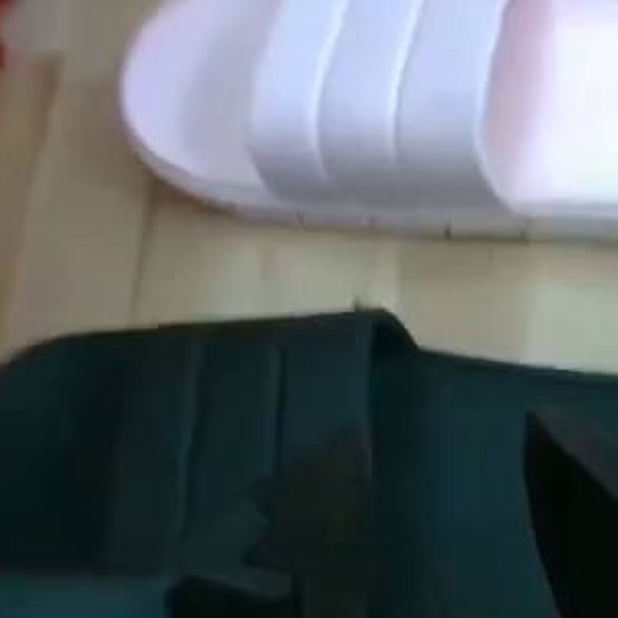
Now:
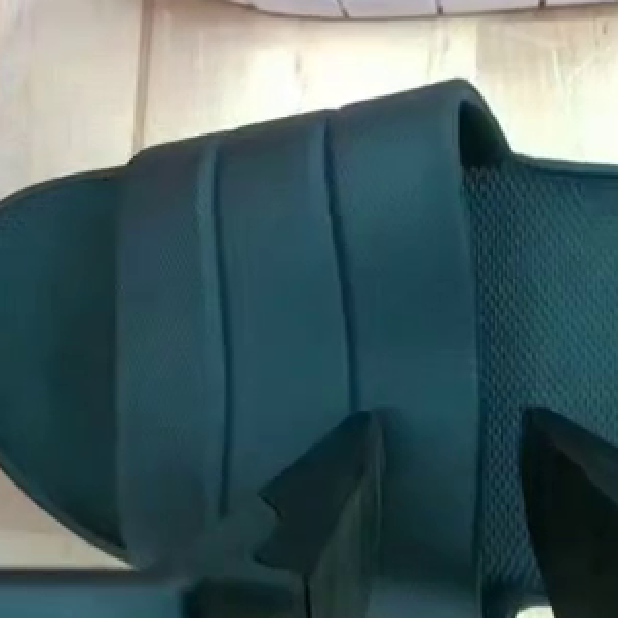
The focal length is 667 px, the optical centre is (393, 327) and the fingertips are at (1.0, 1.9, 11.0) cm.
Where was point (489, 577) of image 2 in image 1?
out of view
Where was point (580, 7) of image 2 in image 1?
[474, 238]
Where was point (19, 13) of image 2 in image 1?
[45, 199]
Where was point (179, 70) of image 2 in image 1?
[170, 254]
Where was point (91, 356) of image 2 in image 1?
[89, 478]
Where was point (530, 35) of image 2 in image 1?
[438, 254]
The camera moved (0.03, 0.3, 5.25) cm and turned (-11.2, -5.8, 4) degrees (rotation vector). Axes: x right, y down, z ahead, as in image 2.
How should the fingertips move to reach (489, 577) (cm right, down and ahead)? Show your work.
Same point in image 1: out of view, so can't triangulate
Estimated depth ≈ 11.7 cm
Right of the camera = (x − centre x) × depth / focal length = (489 − 393) × 11.7 / 667 = 1.7 cm
Down from the camera = (y − centre y) × depth / focal length = (577 − 327) × 11.7 / 667 = 4.4 cm
From the fingertips = (right, down, depth) − fingertips = (1.7, 4.4, 11.7) − (1.0, 1.9, 11.0) = (0.7, 2.5, 0.7) cm
If I closed now, would that point be between the fingertips? no
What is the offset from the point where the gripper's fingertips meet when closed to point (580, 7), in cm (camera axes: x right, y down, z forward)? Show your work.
Same point in image 1: (474, 238)
Lens distortion: small
Corrected for the turn = (474, 238) rotated by (11.2, 5.8, -4) degrees = (538, 89)
Parallax in y = 89 − 7 = 82 px
Pixels from centre = 89 − 327 = -238 px
Depth = (focal length × move down − pixels from centre × move ahead) / parallax = (667 × 0.3 − (-238) × 5.25) / 82 = (200.1 − (-1249.5)) / 82 = 1449.6 / 82 = 17.7 cm
Right of the camera = (x − centre x) × depth / focal length = (580 − 393) × 17.7 / 667 = 5.0 cm
Down from the camera = (y − centre y) × depth / focal length = (7 − 327) × 17.7 / 667 = -8.5 cm
From the fingertips = (right, down, depth) − fingertips = (5.0, -8.5, 17.7) − (1.0, 1.9, 11.0) = (4.0, -10.4, 6.7) cm
If I closed now, would that point be between the fingertips? no
